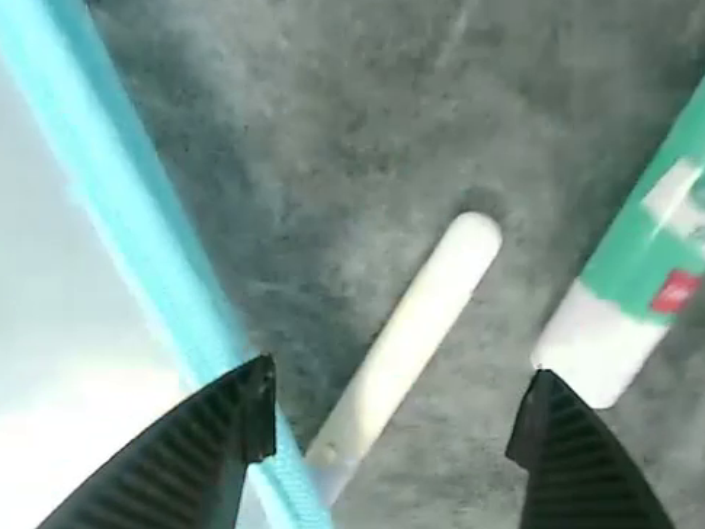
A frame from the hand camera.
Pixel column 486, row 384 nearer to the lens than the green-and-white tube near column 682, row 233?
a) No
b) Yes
a
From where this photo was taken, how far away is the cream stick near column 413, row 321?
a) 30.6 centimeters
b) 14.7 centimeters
b
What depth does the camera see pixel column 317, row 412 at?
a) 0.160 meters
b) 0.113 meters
a
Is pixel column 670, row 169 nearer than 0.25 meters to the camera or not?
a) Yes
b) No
a
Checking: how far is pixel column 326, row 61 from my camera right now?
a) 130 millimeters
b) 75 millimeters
a
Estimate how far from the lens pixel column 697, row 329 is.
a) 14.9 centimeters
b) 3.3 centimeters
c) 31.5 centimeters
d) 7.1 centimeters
a
